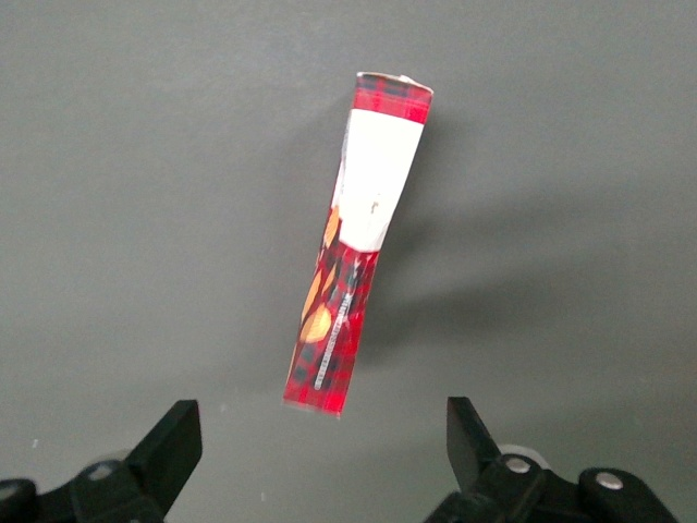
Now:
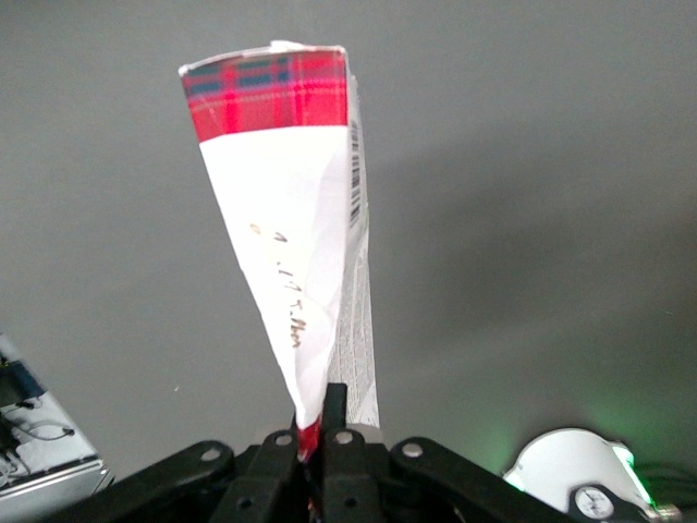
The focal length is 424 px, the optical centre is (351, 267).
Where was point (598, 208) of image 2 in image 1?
[678, 281]
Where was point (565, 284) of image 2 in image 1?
[611, 382]
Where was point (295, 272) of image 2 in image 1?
moved
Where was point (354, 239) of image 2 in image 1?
moved
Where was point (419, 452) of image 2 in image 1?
on the gripper
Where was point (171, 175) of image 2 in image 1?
[45, 142]
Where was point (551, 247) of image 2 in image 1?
[600, 328]
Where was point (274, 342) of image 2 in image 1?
moved
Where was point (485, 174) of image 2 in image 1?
[522, 209]
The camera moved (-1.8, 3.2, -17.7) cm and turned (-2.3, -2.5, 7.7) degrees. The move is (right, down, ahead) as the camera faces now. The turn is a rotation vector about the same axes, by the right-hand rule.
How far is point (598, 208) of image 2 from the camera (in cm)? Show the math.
Same point in image 1: (678, 281)
Lens distortion: small
Without the rotation = (678, 281) rotated by (2.3, 2.5, -7.7) degrees = (707, 217)
Disparity in x = 707 − 598 = 109 px
Pixels from centre = 707 − 351 = 356 px
Depth = (focal length × move right − pixels from centre × move ahead) / disparity = (424 × (-1.8) − 356 × (-17.7)) / 109 = (-763.2 − (-6301.2)) / 109 = 5538 / 109 = 50.8 cm
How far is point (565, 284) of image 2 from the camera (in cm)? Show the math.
Same point in image 1: (611, 382)
Lens distortion: small
Without the rotation = (611, 382) rotated by (2.3, 2.5, -7.7) degrees = (647, 329)
Disparity in x = 647 − 565 = 82 px
Pixels from centre = 647 − 351 = 296 px
Depth = (focal length × move right − pixels from centre × move ahead) / disparity = (424 × (-1.8) − 296 × (-17.7)) / 82 = (-763.2 − (-5239.2)) / 82 = 4476 / 82 = 54.6 cm
